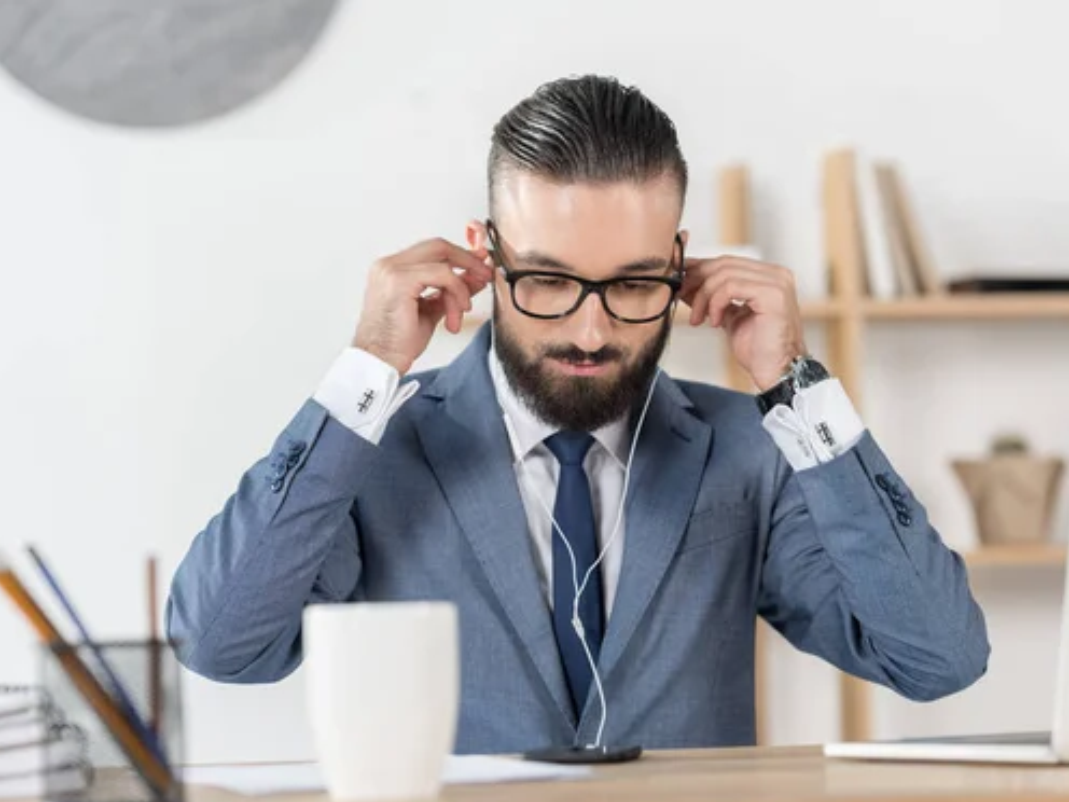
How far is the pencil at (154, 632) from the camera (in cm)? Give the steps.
Edge pixels: (152, 554), (156, 730)
Actual span across the line of sight ≈ 10.1 cm
Apparent span = sqrt((156 - 152)^2 + (730 - 554)^2) = 176 px
Focal length ≈ 2870 px
Depth = focal length * actual span / apparent span = 2870 * 10.1 / 176 = 164.7 cm
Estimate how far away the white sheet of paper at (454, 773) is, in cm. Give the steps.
Edge pixels: (185, 781), (592, 768)
Actual span across the line of sight ≈ 25.9 cm
Apparent span = sqrt((592 - 185)^2 + (781 - 768)^2) = 407 px
Depth = focal length * actual span / apparent span = 2870 * 25.9 / 407 = 182.6 cm
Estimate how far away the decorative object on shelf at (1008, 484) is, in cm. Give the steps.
Edge pixels: (950, 465), (1065, 465)
Actual span across the line of sight ≈ 14.0 cm
Apparent span = 1065 - 950 = 115 px
Depth = focal length * actual span / apparent span = 2870 * 14.0 / 115 = 349.4 cm
